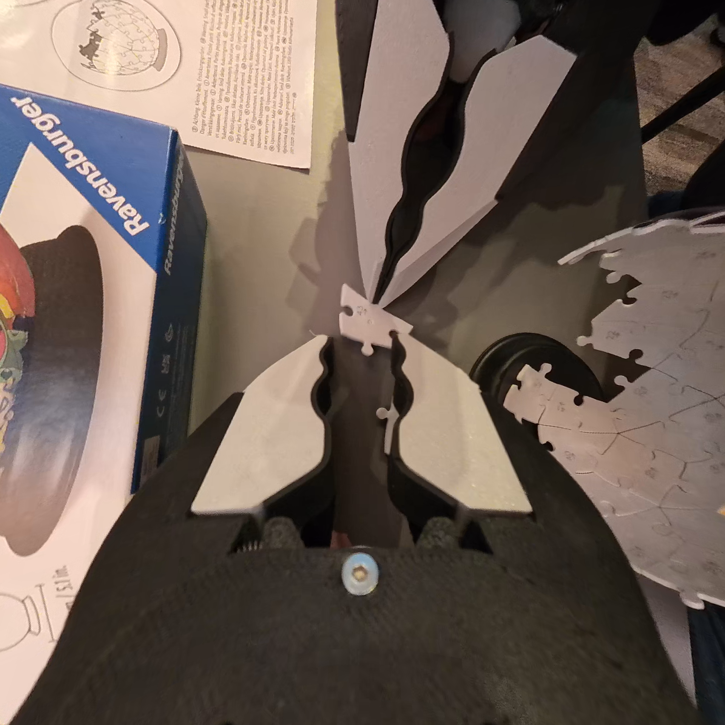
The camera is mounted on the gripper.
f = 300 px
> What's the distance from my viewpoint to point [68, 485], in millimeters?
~76mm.
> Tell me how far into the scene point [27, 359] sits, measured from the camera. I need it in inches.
~3.0in.
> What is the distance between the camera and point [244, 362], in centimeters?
~13.6cm.
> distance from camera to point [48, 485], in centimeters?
~7.5cm.
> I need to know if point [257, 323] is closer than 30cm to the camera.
Yes.
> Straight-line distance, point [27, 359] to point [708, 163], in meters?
~0.381m.
